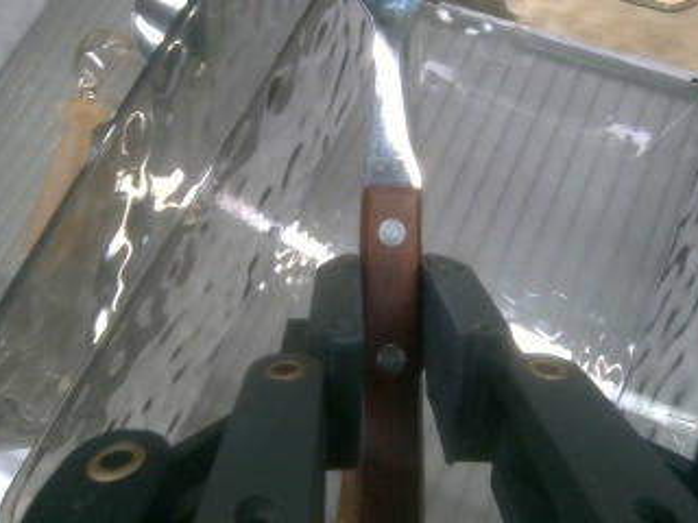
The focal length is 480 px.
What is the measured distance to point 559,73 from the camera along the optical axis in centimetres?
22.1

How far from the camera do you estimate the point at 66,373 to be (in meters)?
0.17

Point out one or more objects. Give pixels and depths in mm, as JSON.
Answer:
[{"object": "wooden-handled knife", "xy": [389, 327], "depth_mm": 87}]

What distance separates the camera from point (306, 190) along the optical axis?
20.9 cm

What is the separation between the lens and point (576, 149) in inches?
8.29

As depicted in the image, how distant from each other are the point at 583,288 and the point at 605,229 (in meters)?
0.03

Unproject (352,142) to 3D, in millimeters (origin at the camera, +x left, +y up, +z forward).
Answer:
(-2, 55, 220)

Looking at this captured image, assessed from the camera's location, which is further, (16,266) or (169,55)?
(16,266)

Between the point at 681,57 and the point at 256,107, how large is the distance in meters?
0.19

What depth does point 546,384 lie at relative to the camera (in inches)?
2.55

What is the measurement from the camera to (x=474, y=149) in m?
0.22

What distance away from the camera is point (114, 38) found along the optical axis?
24.7cm

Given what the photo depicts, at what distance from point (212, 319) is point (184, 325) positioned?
0.02 meters

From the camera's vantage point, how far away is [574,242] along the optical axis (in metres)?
0.20

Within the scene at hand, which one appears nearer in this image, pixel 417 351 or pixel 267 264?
pixel 417 351

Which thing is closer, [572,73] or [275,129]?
[275,129]

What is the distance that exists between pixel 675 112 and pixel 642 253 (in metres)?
0.07

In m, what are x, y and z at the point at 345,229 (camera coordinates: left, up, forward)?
(0.001, 0.014, 0.209)
